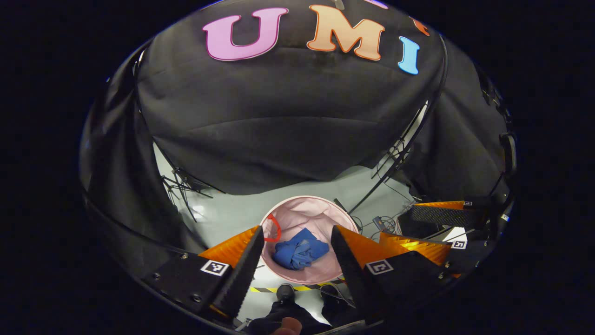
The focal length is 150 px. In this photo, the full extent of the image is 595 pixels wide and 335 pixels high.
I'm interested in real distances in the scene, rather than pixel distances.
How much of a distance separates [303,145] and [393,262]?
647mm

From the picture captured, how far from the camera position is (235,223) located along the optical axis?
897mm

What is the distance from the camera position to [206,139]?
54.9 cm

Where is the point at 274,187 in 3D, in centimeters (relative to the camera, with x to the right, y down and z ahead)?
(-16.2, 13.7, 99.4)

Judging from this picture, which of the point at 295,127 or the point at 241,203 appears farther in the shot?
the point at 241,203

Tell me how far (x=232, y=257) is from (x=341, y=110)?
62.8 centimetres

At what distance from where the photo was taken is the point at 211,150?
60.2 cm

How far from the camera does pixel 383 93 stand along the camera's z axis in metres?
0.475

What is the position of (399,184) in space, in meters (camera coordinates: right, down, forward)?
(0.961, 0.166, 1.171)

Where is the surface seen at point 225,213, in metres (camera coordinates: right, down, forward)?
(-0.516, 0.357, 0.925)

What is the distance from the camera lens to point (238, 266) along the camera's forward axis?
0.252 feet

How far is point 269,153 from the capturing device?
0.698 metres

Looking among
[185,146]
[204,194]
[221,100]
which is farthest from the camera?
[204,194]

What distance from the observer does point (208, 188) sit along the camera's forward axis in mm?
986

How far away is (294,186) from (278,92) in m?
0.762

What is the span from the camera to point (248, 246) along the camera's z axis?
4.22 inches

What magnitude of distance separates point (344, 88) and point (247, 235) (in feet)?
1.966

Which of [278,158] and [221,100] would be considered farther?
[278,158]

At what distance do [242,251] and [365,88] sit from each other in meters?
0.659

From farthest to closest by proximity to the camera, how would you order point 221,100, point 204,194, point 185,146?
1. point 204,194
2. point 185,146
3. point 221,100

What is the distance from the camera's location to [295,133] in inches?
24.42

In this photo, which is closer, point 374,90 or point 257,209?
point 374,90

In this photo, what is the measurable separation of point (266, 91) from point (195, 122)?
1.035 feet
